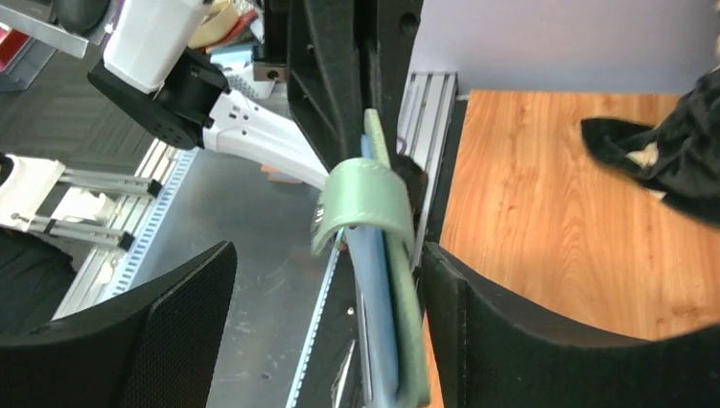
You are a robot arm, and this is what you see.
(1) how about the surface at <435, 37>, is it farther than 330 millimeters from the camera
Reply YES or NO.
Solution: YES
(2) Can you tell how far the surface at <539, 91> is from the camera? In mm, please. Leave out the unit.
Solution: 665
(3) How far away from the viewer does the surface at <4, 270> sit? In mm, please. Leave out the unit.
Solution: 746
